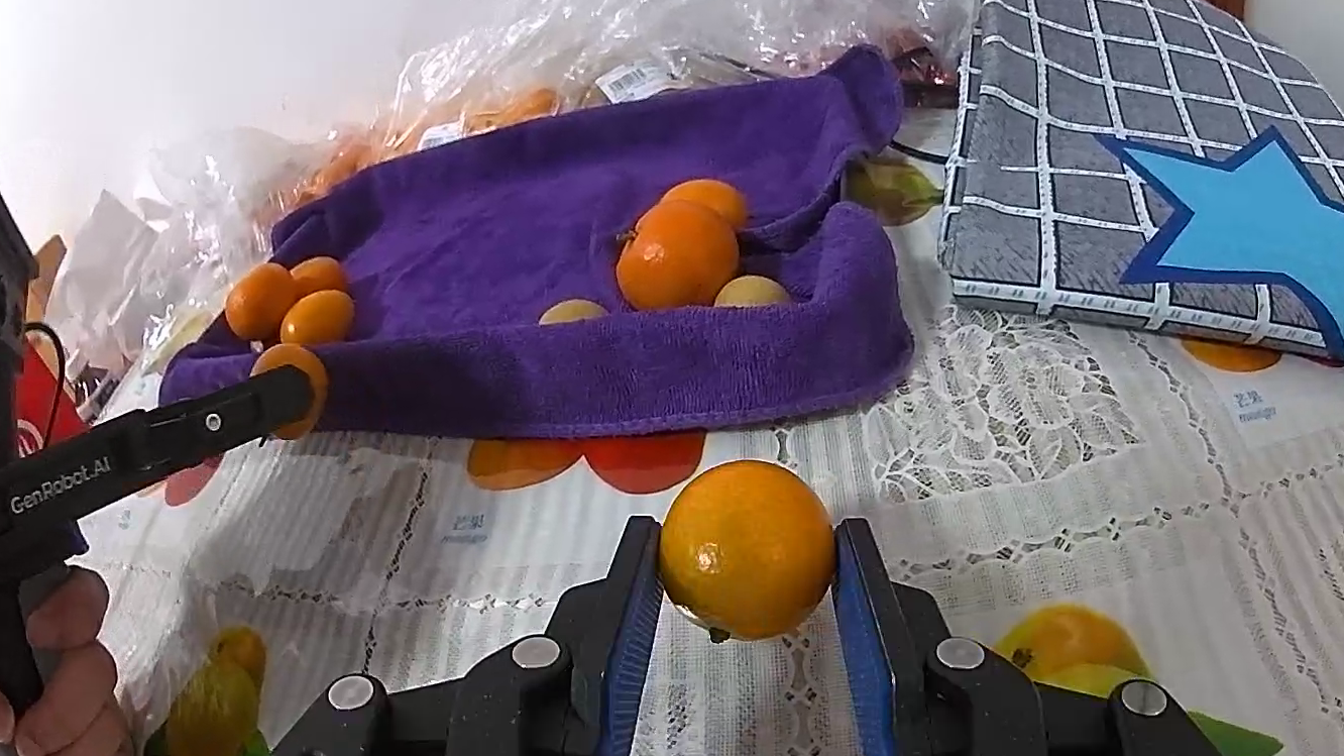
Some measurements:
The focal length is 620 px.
The orange located at x=744, y=548 and the purple towel located at x=458, y=243 sit about 10.7 in from each other.
The true width of the orange located at x=744, y=548 is 1.3 in.
Of the purple towel located at x=458, y=243 and the orange located at x=744, y=548, nearest the camera position is the orange.
The distance from the camera to the blue star located at x=1248, y=216 is 7.1 in.
